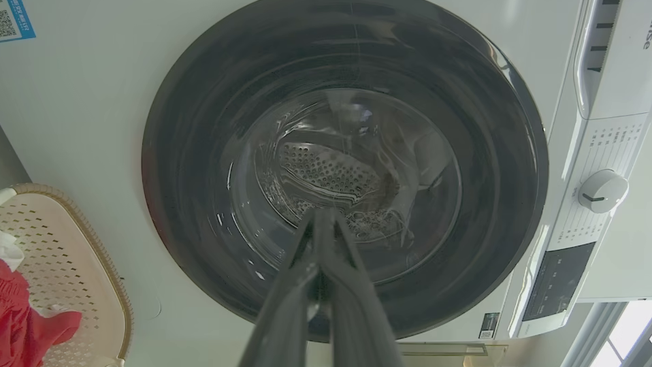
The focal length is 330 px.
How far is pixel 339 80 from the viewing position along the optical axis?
0.377 meters

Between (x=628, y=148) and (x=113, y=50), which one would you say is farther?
(x=628, y=148)

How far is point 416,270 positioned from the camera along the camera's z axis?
1.555 ft

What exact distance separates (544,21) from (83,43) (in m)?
0.496

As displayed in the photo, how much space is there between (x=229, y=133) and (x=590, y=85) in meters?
0.436

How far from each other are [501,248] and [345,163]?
0.750ft

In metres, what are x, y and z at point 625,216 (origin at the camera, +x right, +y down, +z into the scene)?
(0.487, 0.054, 0.531)

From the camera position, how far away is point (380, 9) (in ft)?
1.094

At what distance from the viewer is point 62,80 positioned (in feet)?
1.292

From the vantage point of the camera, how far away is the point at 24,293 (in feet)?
1.318

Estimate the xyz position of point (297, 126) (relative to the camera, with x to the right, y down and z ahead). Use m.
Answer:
(-0.037, -0.071, 0.428)

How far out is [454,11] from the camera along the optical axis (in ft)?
1.121

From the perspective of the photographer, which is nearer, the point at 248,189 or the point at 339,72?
the point at 339,72

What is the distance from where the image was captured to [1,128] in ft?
1.507

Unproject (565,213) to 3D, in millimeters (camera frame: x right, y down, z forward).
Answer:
(348, 44, 480)

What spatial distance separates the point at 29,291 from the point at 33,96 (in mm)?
269

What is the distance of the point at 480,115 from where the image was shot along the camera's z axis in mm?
362

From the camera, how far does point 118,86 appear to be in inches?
15.47

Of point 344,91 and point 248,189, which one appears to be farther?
point 248,189

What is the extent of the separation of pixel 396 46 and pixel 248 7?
154mm

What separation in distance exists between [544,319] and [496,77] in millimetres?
488
